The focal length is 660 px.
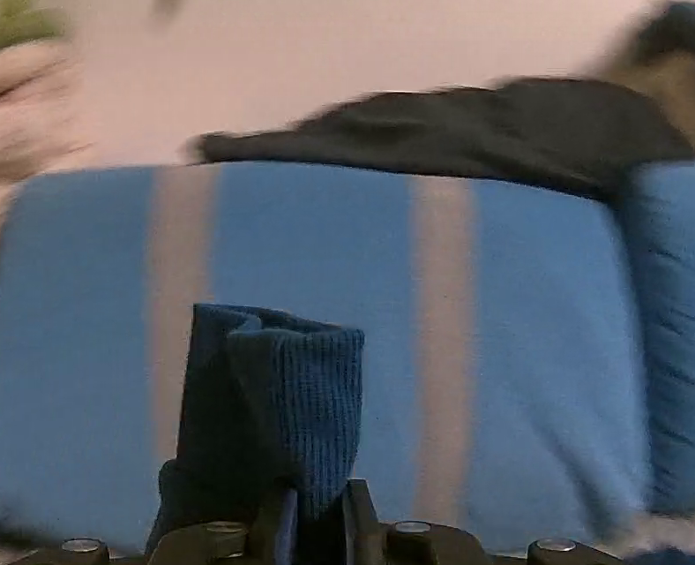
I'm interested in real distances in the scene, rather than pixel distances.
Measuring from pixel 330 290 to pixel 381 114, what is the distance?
20.6 cm

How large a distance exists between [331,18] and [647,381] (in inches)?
23.39

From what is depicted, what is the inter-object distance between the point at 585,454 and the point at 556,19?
586 millimetres

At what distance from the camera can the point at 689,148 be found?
55.3 cm

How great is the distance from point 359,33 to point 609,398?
56.4 centimetres

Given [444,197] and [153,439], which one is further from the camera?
[444,197]

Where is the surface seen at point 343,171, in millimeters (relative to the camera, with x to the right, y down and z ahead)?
(-3, -92, 543)

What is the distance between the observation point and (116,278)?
0.495m

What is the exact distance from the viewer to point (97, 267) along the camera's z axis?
497 millimetres

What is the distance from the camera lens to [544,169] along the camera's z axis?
0.563 m

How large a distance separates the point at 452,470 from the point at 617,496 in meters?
0.150

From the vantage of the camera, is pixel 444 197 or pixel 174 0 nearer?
pixel 444 197

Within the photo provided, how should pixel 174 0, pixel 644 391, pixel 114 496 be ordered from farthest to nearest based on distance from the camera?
pixel 174 0 > pixel 644 391 > pixel 114 496

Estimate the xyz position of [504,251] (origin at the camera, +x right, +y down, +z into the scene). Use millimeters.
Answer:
(127, -27, 528)

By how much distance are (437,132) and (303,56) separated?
342mm

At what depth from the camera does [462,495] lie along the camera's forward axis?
1.634ft

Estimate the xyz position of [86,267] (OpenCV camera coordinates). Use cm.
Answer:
(-20.6, -1.4, 49.7)

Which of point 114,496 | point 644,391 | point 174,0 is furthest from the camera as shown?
point 174,0

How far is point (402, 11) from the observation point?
820 mm

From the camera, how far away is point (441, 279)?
0.516 meters

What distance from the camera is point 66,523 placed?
46.8 cm

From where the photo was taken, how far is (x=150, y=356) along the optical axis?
19.06 inches

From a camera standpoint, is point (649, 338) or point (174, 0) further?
point (174, 0)
